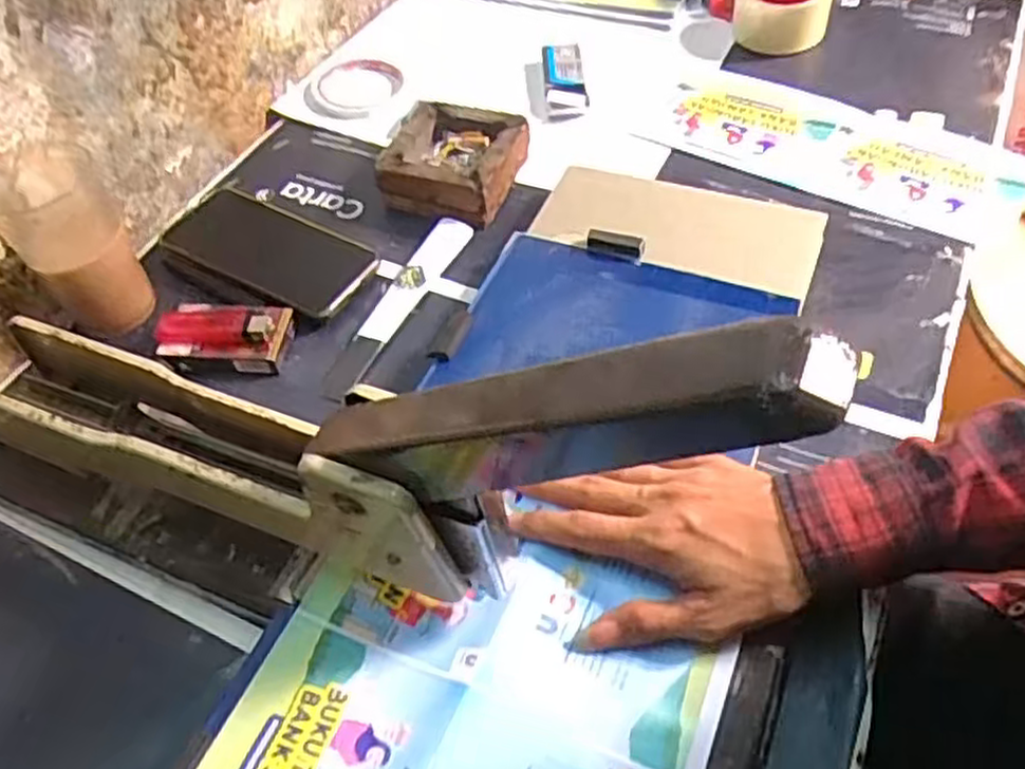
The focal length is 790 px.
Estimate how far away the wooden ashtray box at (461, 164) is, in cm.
65.1
